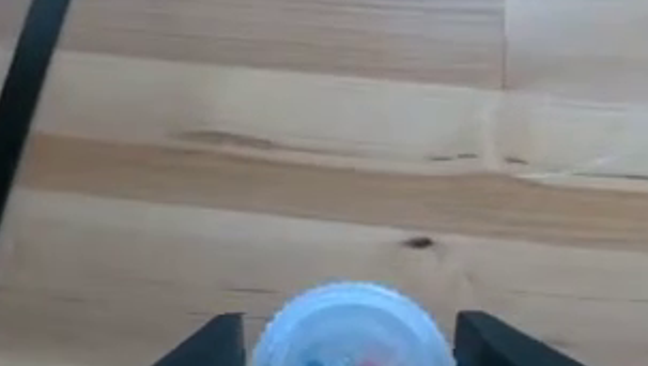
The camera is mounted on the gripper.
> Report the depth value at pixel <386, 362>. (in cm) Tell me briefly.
About 10.1 centimeters.
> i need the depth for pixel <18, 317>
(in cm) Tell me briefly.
That's 17.1 centimeters.
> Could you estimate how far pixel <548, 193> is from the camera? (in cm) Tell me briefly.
About 18.8 centimeters.
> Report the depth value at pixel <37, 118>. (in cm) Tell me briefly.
It's roughly 19.8 centimeters from the lens.
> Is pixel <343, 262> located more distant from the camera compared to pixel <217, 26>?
No
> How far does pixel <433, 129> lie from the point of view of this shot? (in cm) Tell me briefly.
That's 19.7 centimeters.
